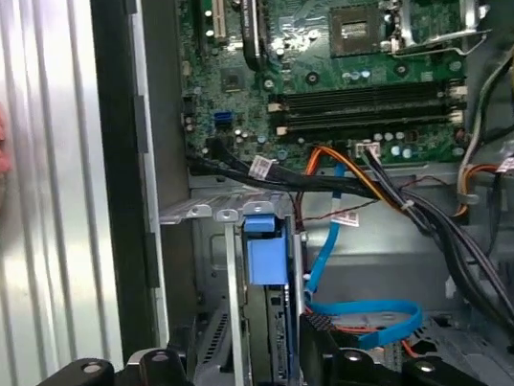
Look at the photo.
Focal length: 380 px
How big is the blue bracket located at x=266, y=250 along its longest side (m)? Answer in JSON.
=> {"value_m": 0.04}
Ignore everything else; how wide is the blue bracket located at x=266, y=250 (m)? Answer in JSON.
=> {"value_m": 0.02}
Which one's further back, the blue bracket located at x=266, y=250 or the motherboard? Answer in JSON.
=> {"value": "motherboard"}
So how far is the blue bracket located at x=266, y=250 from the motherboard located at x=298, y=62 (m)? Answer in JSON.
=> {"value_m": 0.20}
